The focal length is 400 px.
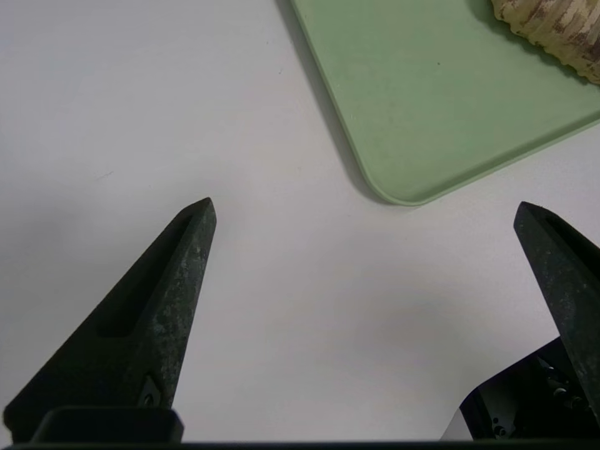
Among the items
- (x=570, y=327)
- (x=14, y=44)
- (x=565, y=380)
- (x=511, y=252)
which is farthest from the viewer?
(x=565, y=380)

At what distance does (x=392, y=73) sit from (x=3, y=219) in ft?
0.843

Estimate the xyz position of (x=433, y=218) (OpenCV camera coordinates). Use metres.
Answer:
(0.096, -0.005, 0.281)

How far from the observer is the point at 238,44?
0.264 m

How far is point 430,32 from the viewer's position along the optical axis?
281 millimetres

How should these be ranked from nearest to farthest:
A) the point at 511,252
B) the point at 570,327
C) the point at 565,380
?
the point at 570,327
the point at 511,252
the point at 565,380

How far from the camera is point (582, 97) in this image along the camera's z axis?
0.984 ft

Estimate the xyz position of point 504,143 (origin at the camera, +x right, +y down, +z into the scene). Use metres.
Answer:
(0.152, -0.061, 0.288)

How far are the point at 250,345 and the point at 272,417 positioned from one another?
0.162 feet

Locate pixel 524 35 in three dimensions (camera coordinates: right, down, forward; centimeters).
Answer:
(16.5, -13.9, 28.1)

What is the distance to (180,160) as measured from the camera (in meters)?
0.257

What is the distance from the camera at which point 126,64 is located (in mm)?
254

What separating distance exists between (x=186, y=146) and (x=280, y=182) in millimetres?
62

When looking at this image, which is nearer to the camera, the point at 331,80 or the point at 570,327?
the point at 570,327

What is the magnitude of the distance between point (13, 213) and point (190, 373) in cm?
13.8

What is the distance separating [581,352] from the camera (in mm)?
88

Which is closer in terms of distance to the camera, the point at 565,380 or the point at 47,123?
the point at 47,123

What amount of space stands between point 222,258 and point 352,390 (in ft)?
0.408

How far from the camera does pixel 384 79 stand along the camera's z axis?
275 mm

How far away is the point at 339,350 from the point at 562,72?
10.74 inches

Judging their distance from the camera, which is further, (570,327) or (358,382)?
(358,382)

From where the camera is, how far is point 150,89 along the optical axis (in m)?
0.256

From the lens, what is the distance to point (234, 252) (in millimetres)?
260
